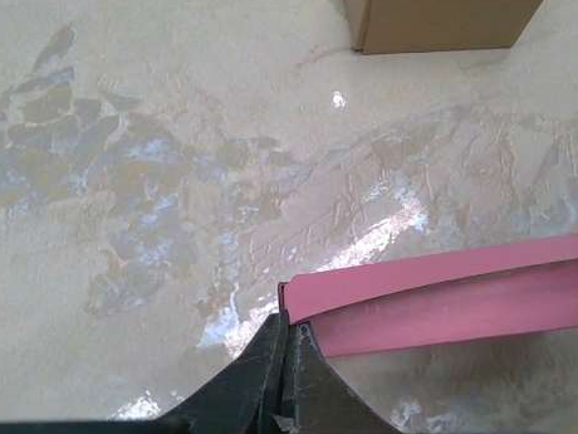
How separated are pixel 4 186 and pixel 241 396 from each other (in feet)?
0.741

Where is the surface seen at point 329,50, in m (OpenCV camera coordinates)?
(0.024, -0.095, 0.288)

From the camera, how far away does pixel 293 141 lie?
0.266 meters

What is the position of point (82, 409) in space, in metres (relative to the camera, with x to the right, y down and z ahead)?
(-0.092, 0.086, 0.218)

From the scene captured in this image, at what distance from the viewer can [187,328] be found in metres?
0.230

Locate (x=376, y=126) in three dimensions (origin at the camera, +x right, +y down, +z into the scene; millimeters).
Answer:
(48, -49, 269)

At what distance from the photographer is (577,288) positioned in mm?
151

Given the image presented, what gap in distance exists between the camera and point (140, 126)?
27.1 centimetres

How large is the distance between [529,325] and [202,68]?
0.218 meters

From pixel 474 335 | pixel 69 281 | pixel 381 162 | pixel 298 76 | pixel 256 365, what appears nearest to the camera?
pixel 256 365

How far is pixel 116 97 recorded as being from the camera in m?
0.278

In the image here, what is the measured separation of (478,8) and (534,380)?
0.189 meters

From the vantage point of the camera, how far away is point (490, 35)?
0.904 feet

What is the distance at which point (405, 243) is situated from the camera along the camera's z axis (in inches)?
9.62

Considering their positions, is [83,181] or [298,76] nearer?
[83,181]

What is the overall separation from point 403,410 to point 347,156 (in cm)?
13.1

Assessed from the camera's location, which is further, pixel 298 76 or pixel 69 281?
pixel 298 76

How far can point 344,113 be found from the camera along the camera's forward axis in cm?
27.2

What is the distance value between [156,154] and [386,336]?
169mm

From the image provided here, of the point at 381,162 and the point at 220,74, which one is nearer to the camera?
the point at 381,162

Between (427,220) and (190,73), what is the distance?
0.507 ft

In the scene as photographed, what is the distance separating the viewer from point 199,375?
22.2 centimetres

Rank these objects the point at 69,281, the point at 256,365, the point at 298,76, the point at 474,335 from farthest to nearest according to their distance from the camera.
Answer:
the point at 298,76 → the point at 69,281 → the point at 474,335 → the point at 256,365
